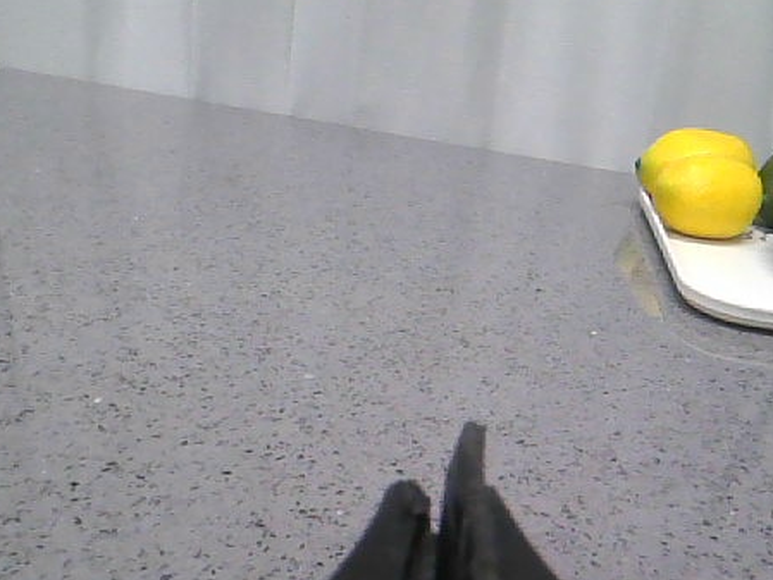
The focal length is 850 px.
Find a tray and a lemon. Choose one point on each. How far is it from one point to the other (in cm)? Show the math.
Tray: pixel (746, 279), depth ≈ 50.5 cm
Lemon: pixel (708, 197), depth ≈ 54.0 cm
Difference in the image plane ≈ 5.7 cm
Depth difference = 54.0 - 50.5 = 3.5 cm
Distance = √(difference in the image plane² + depth difference²) = √(5.7² + 3.5²) = 6.7 cm
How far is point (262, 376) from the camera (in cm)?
32.1
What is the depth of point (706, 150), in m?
0.583
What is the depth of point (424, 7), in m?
0.710
